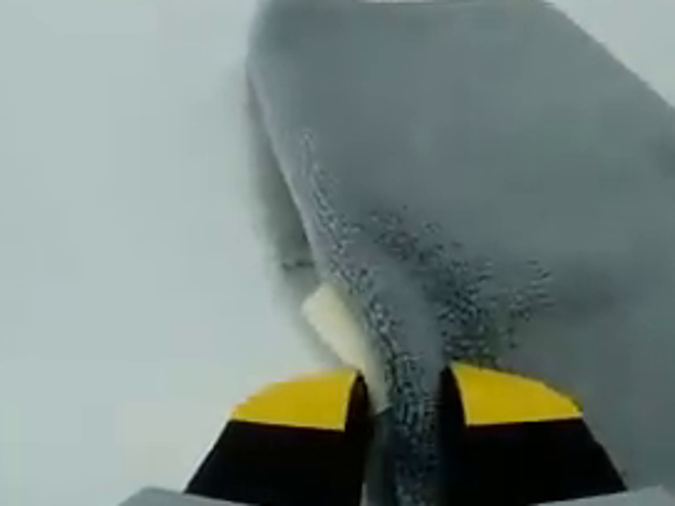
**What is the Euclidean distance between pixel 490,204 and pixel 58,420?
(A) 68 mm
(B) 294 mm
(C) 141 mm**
C

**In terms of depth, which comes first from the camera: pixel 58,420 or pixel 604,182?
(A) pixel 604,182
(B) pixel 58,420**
B

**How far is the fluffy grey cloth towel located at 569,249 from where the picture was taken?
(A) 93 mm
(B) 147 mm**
B

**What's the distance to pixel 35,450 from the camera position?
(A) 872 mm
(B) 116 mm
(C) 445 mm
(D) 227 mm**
B

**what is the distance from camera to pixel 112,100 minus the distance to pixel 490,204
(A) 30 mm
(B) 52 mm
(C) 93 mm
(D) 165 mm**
B

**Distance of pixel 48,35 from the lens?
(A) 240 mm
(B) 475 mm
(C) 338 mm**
A

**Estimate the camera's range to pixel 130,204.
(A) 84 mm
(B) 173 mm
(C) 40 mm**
B

